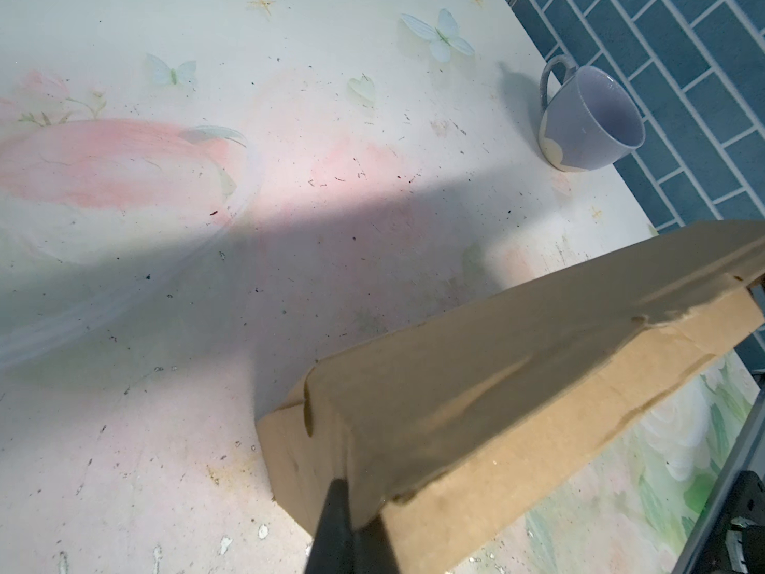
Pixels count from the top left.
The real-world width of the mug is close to 12.5 centimeters.
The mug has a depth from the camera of 41.3 centimeters.
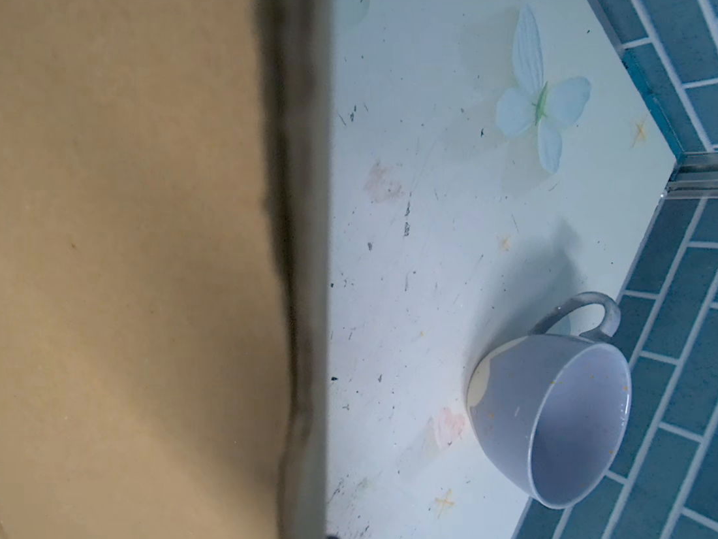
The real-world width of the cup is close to 12.4 centimeters.
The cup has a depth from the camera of 29.2 centimeters.
